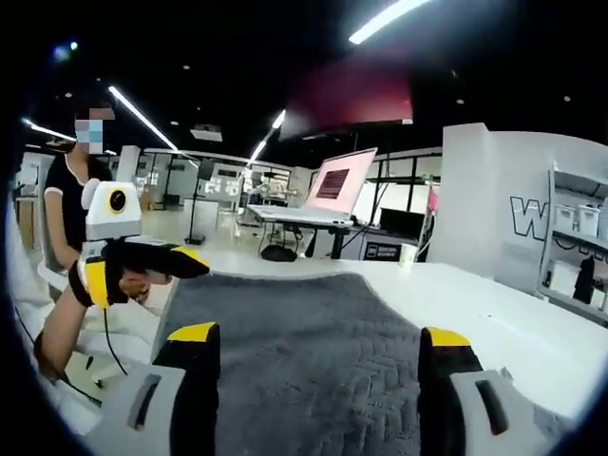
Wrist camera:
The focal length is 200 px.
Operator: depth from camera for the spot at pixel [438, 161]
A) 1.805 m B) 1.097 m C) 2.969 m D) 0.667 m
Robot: C
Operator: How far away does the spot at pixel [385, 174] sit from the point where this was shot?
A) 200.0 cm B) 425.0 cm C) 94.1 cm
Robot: B
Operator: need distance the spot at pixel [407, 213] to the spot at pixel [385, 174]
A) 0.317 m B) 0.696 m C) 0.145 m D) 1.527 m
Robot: D
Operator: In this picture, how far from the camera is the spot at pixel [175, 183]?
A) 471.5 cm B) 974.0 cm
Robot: A
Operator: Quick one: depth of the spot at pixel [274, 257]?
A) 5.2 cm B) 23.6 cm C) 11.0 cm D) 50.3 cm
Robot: D
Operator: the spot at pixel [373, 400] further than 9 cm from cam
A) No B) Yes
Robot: B
